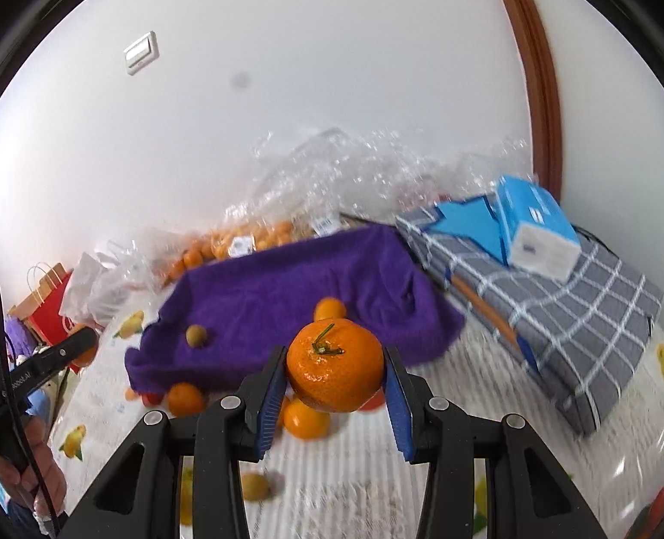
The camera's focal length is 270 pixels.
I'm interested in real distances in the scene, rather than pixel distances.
Please estimate how far the spot at pixel <279, 497> lies from the spot at pixel <347, 254>. -> 30.0 cm or so.
Range to the spot at pixel <279, 497>? -> Estimated at 13.5 cm.
I'd like the distance from the camera to the spot at pixel <347, 254>. -> About 36.5 cm.
Distance of the spot at pixel <265, 105> from the lens? -> 42.4 cm from the camera.
Can you tell how far the spot at pixel <239, 342> is from the camera? -> Maybe 28.0 cm.
